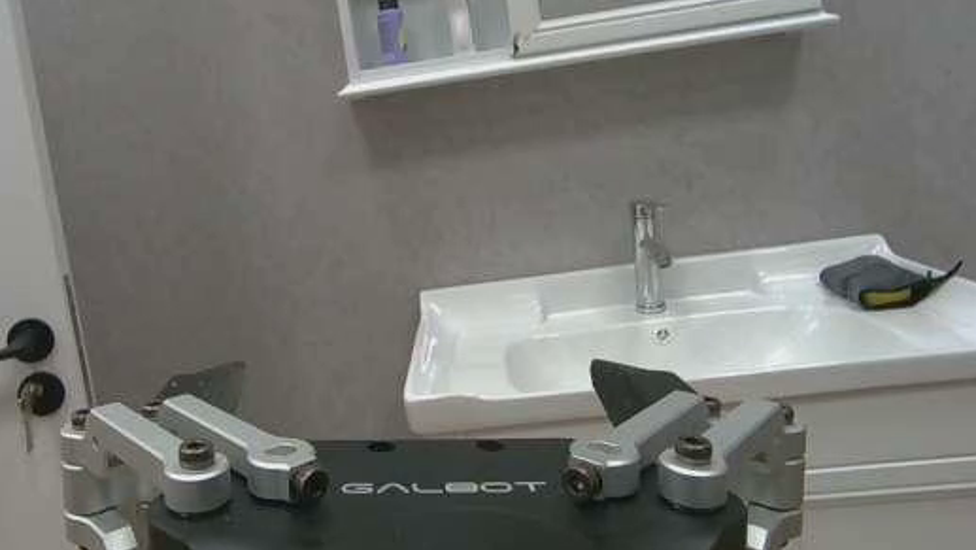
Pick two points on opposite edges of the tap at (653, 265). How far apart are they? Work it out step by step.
Actual size ≈ 19.4 cm
Opposite edges: (649, 202), (656, 313)
Size in the image = √((656 − 649)² + (313 − 202)²) = 111 px
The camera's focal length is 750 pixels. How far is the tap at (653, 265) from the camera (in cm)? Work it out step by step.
Depth = focal length × actual size ÷ size in the image = 750 × 19.4 ÷ 111 = 131.1 cm
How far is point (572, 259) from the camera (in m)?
1.336
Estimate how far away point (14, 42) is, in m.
0.790
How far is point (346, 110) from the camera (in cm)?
134.7
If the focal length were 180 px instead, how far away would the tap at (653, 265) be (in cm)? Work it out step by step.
Depth = focal length × actual size ÷ size in the image = 180 × 19.4 ÷ 111 = 31.5 cm
